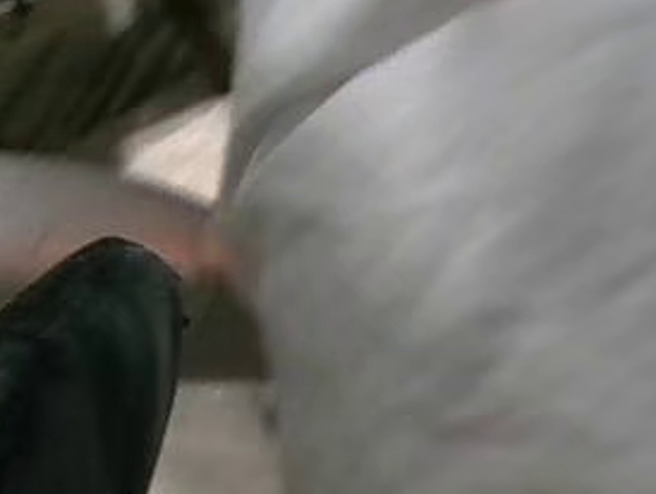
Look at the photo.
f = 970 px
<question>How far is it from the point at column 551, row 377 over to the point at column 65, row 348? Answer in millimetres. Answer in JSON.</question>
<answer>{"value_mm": 76}</answer>
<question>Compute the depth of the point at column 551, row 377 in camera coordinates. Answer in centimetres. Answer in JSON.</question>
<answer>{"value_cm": 13.4}</answer>
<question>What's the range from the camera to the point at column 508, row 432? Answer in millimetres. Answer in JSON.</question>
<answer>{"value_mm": 135}</answer>
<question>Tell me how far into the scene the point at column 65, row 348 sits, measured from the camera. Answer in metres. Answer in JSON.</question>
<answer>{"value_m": 0.078}</answer>
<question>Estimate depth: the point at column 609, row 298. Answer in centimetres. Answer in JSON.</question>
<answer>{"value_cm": 13.3}</answer>
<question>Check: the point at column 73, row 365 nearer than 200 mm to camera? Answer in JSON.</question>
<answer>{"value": true}</answer>
